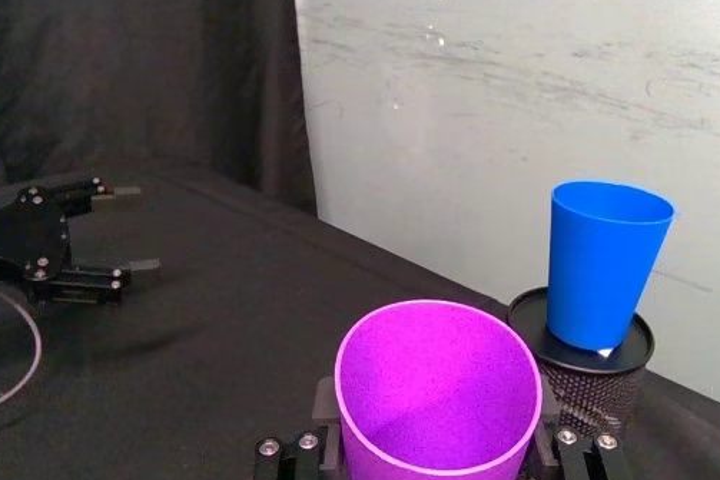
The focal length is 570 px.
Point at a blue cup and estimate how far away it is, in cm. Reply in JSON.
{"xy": [610, 227], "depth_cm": 27.8}
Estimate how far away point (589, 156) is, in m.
0.708
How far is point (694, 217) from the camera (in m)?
0.640
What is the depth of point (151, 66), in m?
0.802
